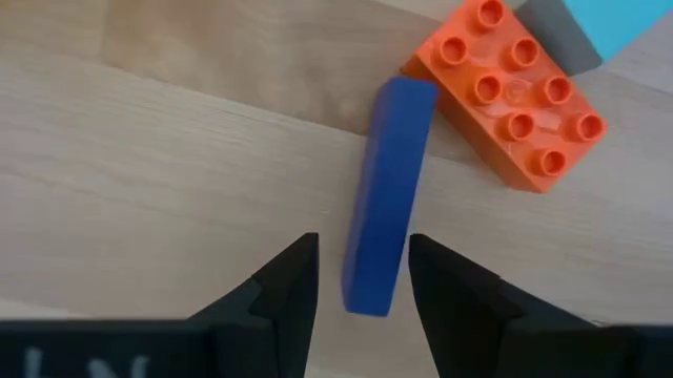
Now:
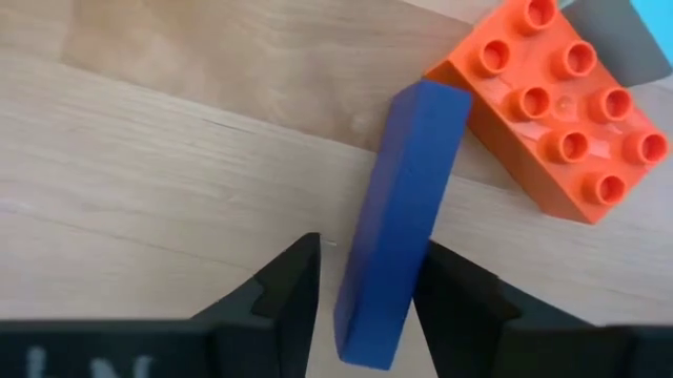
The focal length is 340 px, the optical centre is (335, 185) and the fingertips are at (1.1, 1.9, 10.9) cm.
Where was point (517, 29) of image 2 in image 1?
[472, 28]
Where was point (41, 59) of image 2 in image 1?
[82, 59]
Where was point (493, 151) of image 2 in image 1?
[459, 130]
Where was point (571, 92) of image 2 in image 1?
[519, 80]
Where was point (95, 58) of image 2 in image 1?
[125, 59]
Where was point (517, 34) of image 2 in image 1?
[472, 31]
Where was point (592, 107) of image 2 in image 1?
[537, 93]
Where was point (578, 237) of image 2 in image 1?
[532, 205]
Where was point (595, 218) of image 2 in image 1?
[544, 188]
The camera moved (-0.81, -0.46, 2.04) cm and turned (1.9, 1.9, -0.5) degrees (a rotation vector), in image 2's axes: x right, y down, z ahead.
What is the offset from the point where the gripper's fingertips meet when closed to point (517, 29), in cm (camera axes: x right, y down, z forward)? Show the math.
Match in image 1: (472, 28)
Lens distortion: small
Without the rotation = (472, 28) rotated by (-1.9, -1.9, 0.5) degrees = (458, 44)
Shift in x = 458 - 517 = -59 px
Pixels from centre = 458 - 335 = 123 px
Depth = (focal length × move right - pixels from centre × move ahead) / shift = (340 × (-0.81) - 123 × 2.04) / (-59) = (-275.4 - 250.92) / (-59) = -526.32 / (-59) = 8.9 cm
Right of the camera ≈ 4.9 cm
Down from the camera ≈ -4.2 cm
From the fingertips = (right, down, depth) - fingertips = (4.9, -4.2, 8.9) - (1.1, 1.9, 10.9) = (3.8, -6.1, -2.0) cm
Between the fingers? no
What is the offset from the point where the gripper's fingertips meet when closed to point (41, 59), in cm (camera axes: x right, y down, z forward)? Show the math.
Match in image 1: (82, 59)
Lens distortion: small
Without the rotation = (82, 59) rotated by (-1.9, -1.9, 0.5) degrees = (68, 66)
Shift in x = 68 - 41 = 27 px
Pixels from centre = 68 - 335 = -267 px
Depth = (focal length × move right - pixels from centre × move ahead) / shift = (340 × (-0.81) - (-267) × 2.04) / 27 = (-275.4 - (-544.68)) / 27 = 269.28 / 27 = 10.0 cm
Right of the camera ≈ -8.8 cm
Down from the camera ≈ -3.8 cm
From the fingertips = (right, down, depth) - fingertips = (-8.8, -3.8, 10.0) - (1.1, 1.9, 10.9) = (-9.9, -5.7, -0.9) cm
Between the fingers? no
